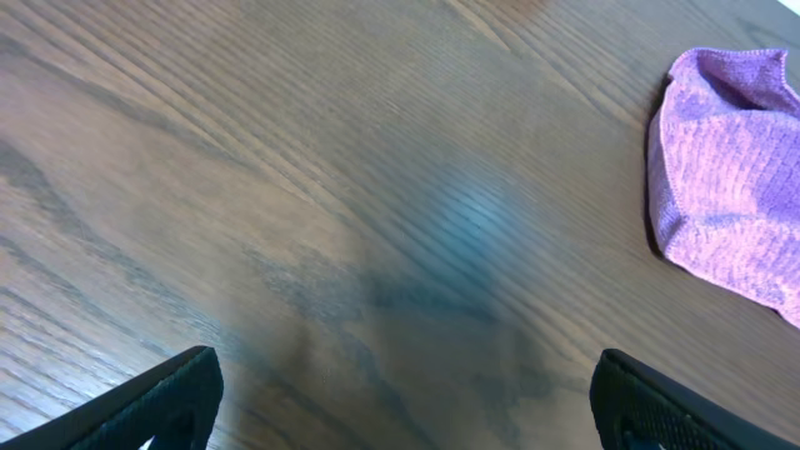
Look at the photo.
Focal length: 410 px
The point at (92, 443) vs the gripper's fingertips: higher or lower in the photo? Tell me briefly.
In the photo, the point at (92, 443) appears lower than the gripper's fingertips.
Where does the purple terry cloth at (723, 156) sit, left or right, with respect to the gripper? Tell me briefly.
right
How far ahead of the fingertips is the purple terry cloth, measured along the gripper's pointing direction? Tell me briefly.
21.4 cm from the fingertips.
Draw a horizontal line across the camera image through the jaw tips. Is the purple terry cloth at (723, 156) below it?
No.
